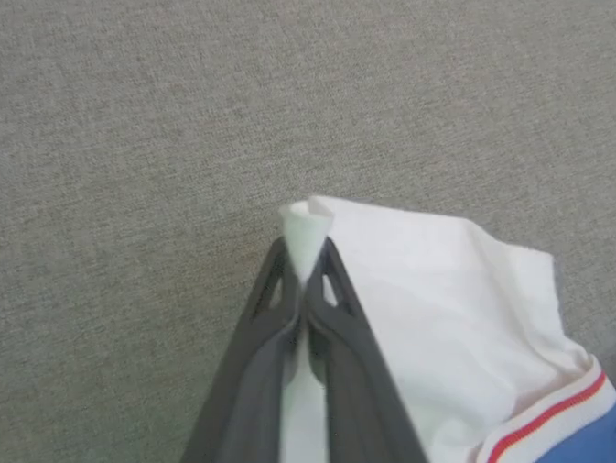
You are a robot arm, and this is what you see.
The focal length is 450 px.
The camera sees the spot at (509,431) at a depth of 15.6 cm.
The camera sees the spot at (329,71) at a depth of 19.2 cm.
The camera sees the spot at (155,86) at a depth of 17.2 cm.
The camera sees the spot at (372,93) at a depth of 19.4 cm.
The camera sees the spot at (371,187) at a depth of 18.2 cm.
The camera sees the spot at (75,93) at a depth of 16.4 cm.
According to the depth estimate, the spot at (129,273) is 15.4 cm from the camera.
